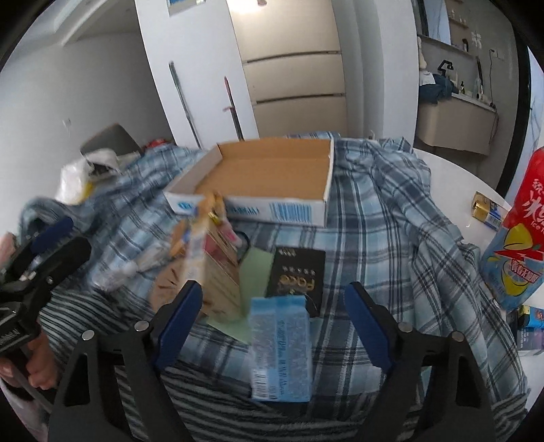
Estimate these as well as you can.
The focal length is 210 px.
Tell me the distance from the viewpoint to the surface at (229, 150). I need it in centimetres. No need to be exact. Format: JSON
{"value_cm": 41}
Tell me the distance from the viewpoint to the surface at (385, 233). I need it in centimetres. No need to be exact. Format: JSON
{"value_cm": 22}
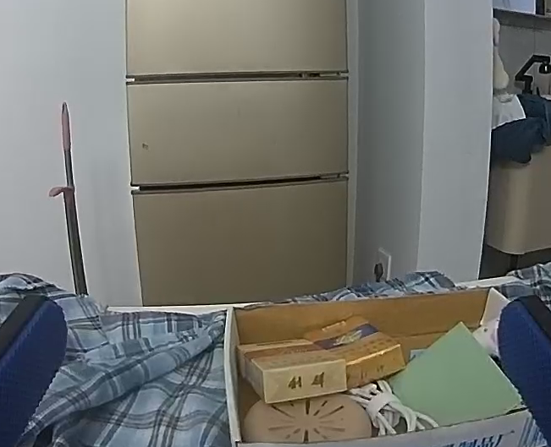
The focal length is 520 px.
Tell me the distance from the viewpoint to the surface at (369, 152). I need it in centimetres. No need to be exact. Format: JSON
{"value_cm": 174}
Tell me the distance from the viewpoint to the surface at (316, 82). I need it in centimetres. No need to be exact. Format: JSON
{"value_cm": 119}
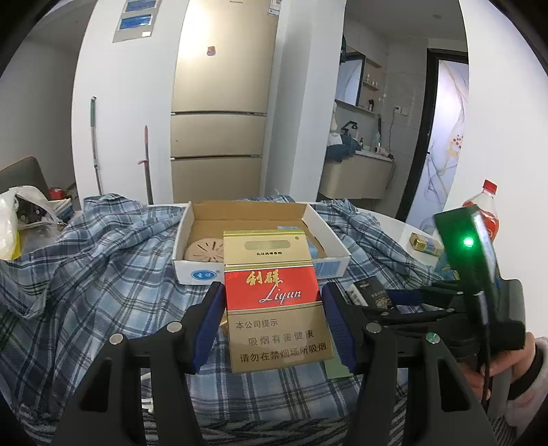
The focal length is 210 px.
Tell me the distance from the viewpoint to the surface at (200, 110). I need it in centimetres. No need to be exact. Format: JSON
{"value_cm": 91}
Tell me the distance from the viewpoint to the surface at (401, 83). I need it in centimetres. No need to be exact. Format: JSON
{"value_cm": 149}
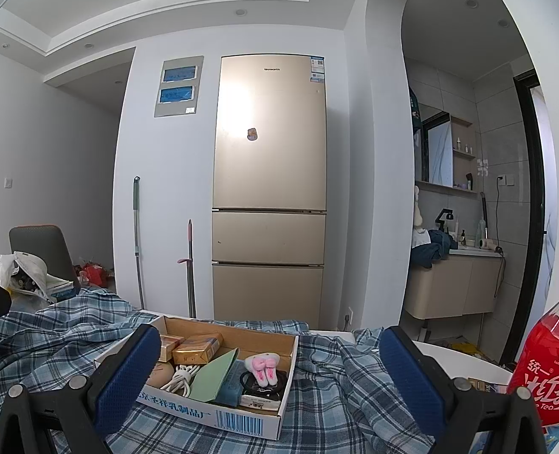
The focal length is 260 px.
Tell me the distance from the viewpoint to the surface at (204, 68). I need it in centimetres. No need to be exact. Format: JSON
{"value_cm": 163}
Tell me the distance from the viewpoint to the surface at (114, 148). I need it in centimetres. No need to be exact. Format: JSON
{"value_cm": 318}
